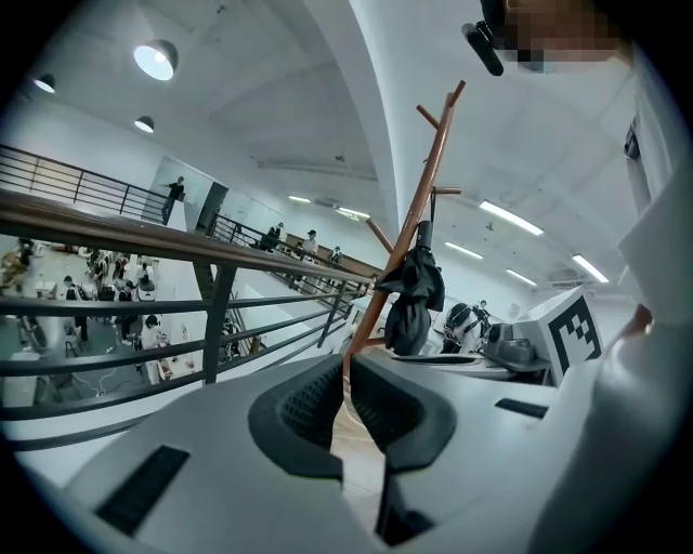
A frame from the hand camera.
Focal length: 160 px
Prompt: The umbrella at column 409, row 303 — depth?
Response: The umbrella at column 409, row 303 sits about 28.9 cm away.

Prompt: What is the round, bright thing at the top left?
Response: A ceiling lamp

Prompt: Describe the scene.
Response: A fisheye view from an upper level shows a large white room with a dark railing overlooking a busy floor below, where many people are standing or working. A wooden stand with a black umbrella hanging from it rises in the middle, and a gripper with dark textured fingers is in the foreground. Part of a person, with the face pixelated, is at the upper right.

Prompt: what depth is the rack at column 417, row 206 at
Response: That's 33.9 cm.

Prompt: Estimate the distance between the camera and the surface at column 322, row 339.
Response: Its depth is about 181.5 cm.

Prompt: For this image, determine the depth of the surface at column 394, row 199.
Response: Somewhere near 238.4 cm.

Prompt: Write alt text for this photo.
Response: A gripper points toward a wooden stand holding a black umbrella, beside a railing above a busy workspace.

